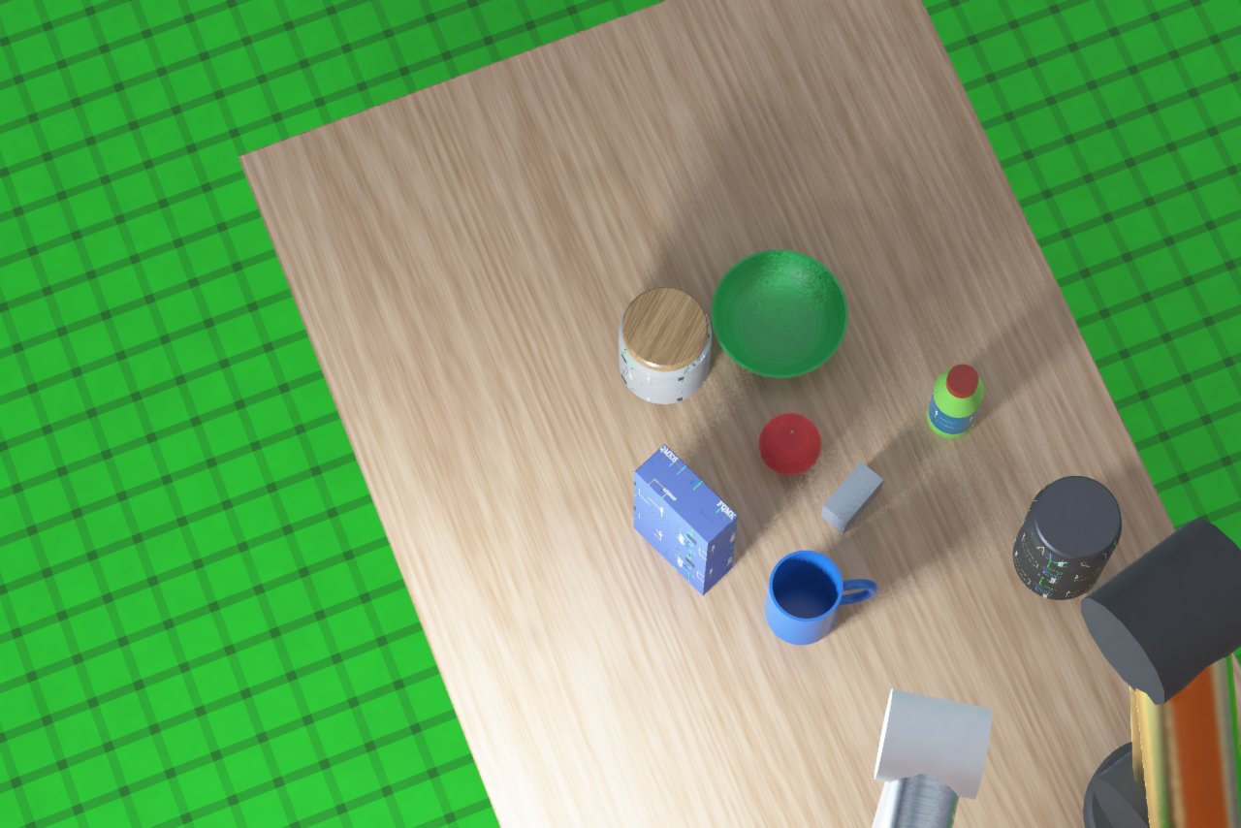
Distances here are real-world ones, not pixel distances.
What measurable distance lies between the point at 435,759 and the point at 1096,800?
3.421ft

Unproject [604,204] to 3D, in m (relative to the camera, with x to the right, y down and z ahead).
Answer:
(-0.016, -0.211, 3.032)

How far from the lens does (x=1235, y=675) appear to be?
9.438 feet

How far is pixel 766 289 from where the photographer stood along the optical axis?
299.7 cm

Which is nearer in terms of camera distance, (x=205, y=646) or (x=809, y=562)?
(x=809, y=562)

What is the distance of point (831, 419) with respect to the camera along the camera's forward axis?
295.9 cm

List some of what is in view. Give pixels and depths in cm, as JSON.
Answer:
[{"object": "bowl", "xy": [779, 313], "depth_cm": 299.0}, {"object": "block", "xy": [851, 497], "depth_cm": 289.5}]

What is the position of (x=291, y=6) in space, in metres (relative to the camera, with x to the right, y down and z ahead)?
(-0.429, -0.531, 3.922)

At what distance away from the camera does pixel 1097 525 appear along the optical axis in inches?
109.37

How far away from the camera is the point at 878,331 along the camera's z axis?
2.99 metres

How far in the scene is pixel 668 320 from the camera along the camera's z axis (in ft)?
9.45

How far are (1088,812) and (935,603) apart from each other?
0.821 feet

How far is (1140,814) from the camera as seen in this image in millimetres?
2657

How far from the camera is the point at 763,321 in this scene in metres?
2.99

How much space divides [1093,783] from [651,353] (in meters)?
0.58

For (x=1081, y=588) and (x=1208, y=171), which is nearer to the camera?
(x=1081, y=588)

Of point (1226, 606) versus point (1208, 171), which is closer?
point (1226, 606)

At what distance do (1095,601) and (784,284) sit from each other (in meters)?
0.70
